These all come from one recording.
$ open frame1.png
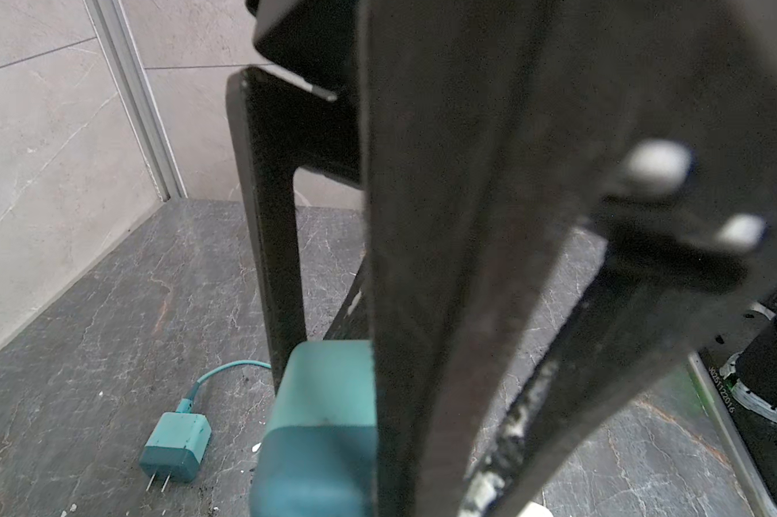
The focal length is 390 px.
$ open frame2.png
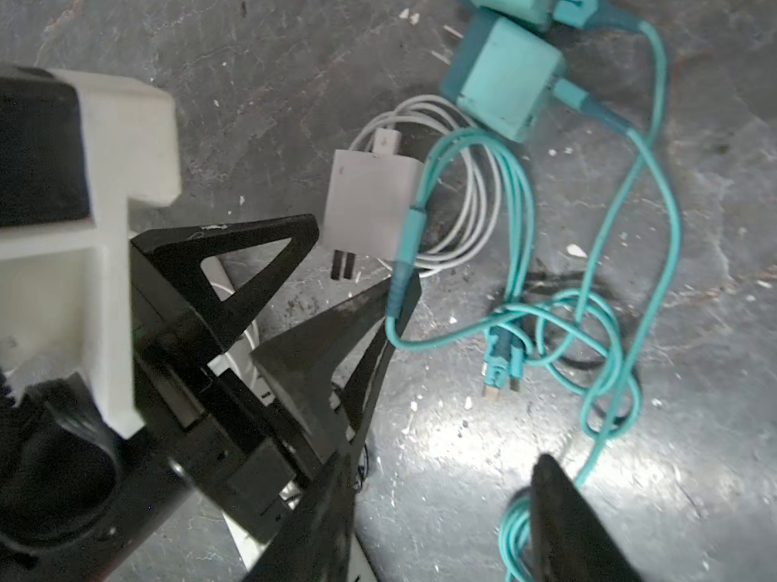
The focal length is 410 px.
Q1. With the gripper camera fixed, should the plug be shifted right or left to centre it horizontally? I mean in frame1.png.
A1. Right.

